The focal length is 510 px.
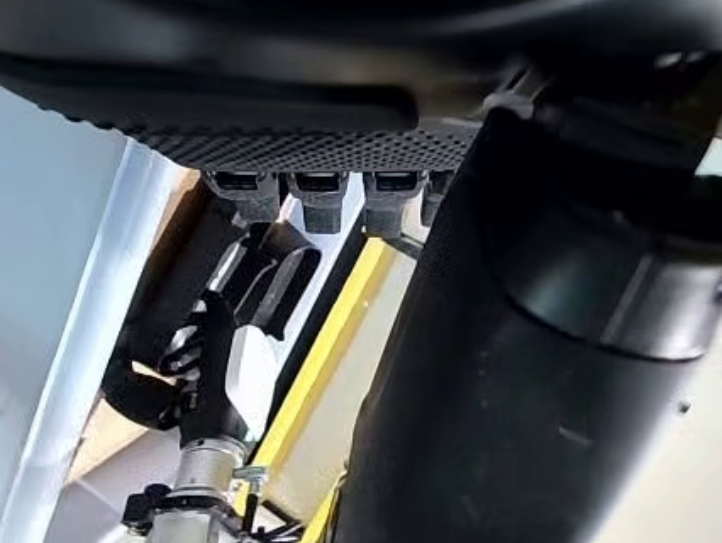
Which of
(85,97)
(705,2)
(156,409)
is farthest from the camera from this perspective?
(156,409)

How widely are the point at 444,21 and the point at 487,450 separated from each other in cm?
5.6

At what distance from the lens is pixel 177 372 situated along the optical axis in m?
0.501

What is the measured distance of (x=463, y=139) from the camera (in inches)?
3.02

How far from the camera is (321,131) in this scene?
0.076 meters

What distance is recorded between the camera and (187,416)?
0.482m

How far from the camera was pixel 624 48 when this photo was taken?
2.15 inches

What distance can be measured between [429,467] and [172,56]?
6.6 centimetres

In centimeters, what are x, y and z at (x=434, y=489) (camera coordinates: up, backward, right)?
(-3.2, -7.6, 1.1)

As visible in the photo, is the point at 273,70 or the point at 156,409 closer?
the point at 273,70

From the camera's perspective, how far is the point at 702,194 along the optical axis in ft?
0.182

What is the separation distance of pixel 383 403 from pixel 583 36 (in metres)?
0.058

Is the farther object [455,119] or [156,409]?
[156,409]

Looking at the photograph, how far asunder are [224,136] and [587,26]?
0.169ft

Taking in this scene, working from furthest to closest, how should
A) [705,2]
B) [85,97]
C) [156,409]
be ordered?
[156,409]
[85,97]
[705,2]

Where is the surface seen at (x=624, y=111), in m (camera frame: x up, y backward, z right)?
(0.017, -0.056, 0.029)

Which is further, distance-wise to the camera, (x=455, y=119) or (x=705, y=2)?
(x=455, y=119)

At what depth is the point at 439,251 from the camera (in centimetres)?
7.1

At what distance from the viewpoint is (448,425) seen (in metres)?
0.074

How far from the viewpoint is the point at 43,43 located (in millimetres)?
62

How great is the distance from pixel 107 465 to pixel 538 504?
1.950 feet

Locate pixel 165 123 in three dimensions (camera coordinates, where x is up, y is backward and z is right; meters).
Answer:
(0.020, -0.071, -0.027)
